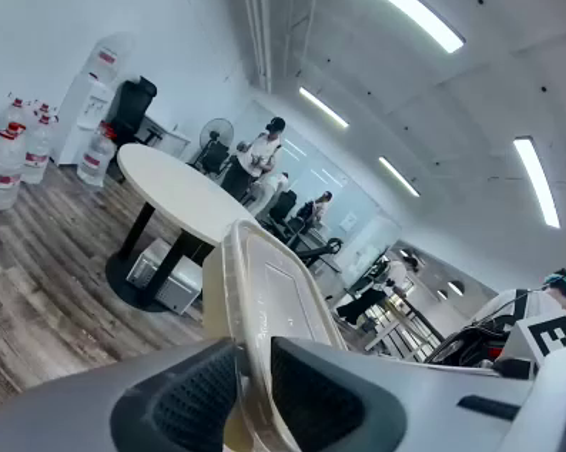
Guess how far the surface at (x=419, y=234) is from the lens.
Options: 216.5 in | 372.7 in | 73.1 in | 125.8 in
216.5 in
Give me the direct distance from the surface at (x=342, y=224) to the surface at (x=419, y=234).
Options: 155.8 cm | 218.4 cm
218.4 cm
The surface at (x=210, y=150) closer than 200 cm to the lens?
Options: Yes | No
No
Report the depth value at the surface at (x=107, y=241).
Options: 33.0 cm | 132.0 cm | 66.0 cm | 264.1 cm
132.0 cm
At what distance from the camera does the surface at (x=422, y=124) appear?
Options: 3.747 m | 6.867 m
3.747 m
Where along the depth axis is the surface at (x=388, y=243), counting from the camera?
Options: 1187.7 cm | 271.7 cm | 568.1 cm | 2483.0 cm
568.1 cm
